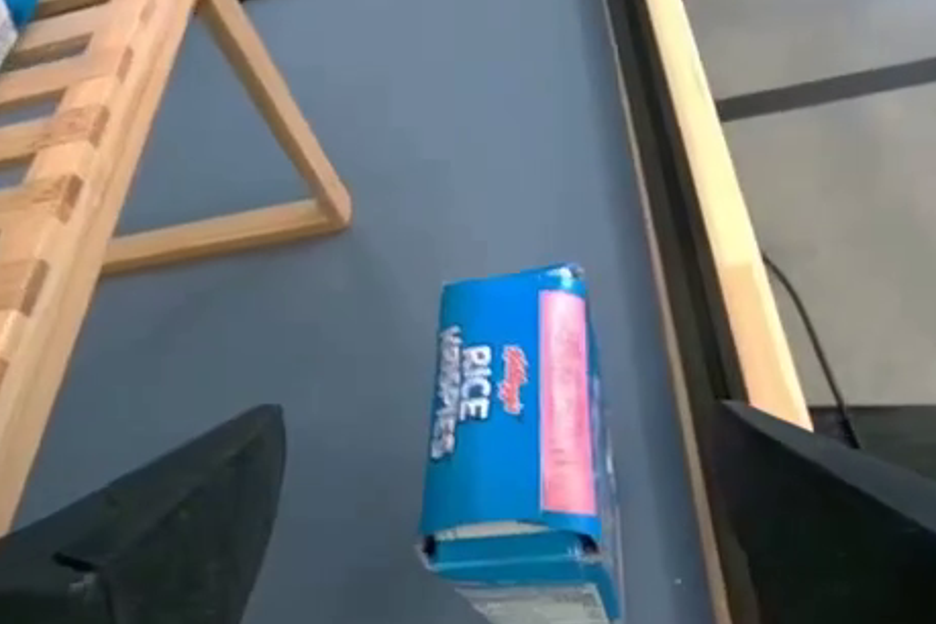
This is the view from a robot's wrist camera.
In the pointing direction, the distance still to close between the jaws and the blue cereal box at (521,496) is 2.0 cm.
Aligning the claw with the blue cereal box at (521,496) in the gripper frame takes 0.4 cm to the right and 2.5 cm down.
